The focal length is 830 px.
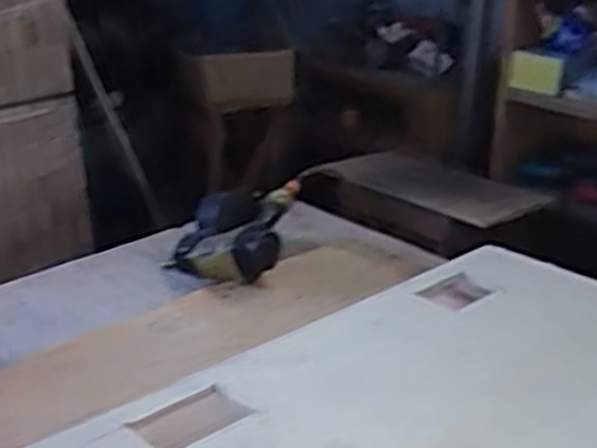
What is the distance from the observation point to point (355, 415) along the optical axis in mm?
1034

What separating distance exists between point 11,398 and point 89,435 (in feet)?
0.894

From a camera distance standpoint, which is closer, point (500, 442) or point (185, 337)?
point (500, 442)

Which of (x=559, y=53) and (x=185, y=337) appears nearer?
(x=185, y=337)

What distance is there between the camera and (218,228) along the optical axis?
5.336 feet

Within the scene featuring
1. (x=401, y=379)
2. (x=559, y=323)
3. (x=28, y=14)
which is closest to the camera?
(x=401, y=379)

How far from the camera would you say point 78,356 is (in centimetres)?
124.1

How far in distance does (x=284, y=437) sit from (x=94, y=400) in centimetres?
34.4

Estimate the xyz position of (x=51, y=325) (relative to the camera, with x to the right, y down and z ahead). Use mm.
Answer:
(-431, 176, 1430)

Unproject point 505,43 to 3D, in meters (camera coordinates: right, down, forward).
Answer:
(0.593, -0.516, 2.465)

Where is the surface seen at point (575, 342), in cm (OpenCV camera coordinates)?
(39.9, 17.2, 121.5)

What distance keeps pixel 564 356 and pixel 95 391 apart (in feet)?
2.198

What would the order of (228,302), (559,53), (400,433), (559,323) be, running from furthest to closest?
(559,53) → (228,302) → (559,323) → (400,433)

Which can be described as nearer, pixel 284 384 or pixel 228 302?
pixel 284 384

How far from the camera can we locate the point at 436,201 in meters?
2.180

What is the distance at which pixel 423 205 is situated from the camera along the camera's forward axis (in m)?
2.170

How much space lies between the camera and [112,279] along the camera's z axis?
5.282 feet

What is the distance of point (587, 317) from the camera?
1289mm

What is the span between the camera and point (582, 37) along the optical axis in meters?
2.285

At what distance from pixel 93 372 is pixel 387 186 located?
123.1 centimetres

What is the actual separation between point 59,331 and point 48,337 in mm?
22

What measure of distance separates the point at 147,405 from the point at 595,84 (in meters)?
1.625

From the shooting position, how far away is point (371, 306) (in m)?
1.306
